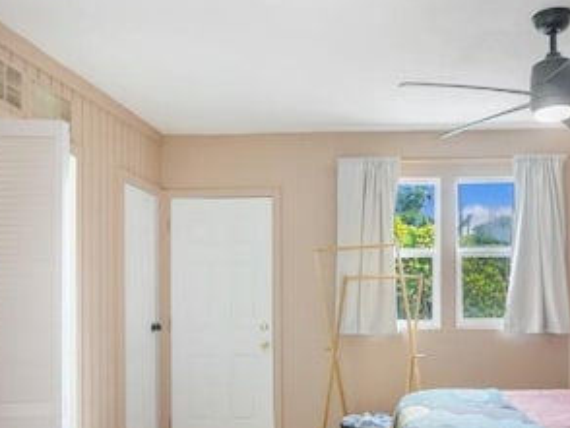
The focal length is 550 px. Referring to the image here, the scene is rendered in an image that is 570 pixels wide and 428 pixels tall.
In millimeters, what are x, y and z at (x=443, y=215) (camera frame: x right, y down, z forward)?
(1275, 25, 4298)

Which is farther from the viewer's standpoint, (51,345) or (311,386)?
(311,386)

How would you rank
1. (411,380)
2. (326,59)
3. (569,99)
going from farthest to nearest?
(411,380) > (326,59) > (569,99)

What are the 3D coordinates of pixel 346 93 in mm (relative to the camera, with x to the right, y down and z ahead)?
(404, -736, 3533)

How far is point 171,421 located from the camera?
14.3ft

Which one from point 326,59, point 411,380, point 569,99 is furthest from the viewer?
point 411,380

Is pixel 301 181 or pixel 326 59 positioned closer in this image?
pixel 326 59

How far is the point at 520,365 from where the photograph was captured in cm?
397

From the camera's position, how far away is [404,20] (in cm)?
252

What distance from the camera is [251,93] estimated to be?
11.8ft

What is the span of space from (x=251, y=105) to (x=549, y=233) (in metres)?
2.36

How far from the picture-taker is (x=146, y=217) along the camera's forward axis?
170 inches

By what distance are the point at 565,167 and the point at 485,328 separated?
140cm

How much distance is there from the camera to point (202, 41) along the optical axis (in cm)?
285

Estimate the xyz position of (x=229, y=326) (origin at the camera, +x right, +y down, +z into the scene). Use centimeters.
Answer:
(-42, 91, 440)

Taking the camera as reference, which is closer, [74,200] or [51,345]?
[51,345]

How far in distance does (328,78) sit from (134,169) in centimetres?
164

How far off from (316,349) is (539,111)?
2.62 meters

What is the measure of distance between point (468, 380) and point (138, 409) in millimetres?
2443

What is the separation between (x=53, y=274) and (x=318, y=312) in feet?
7.53

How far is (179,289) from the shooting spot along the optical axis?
4.49 meters

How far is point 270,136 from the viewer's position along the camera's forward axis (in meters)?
4.52

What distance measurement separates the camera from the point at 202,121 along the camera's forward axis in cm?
423
